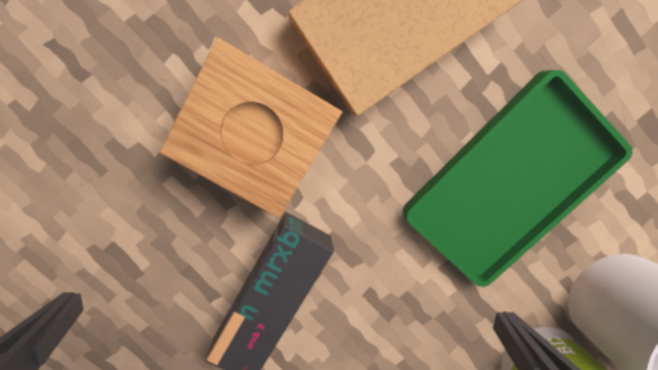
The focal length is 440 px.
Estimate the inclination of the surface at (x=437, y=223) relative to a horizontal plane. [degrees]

0

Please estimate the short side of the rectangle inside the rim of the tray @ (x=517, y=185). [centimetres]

7.5

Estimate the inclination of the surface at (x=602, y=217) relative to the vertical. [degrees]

90

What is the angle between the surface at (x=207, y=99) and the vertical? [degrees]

90

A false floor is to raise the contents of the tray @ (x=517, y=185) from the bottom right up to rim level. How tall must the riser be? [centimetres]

1.0

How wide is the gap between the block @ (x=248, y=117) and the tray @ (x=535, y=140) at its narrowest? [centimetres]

7.8

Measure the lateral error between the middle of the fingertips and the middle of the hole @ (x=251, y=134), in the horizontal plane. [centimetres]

3.0

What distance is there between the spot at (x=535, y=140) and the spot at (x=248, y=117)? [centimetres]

19.4

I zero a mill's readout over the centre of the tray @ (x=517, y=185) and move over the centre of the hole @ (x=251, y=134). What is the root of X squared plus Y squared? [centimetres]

17.8

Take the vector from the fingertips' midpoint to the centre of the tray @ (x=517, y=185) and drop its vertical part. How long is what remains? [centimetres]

15.1

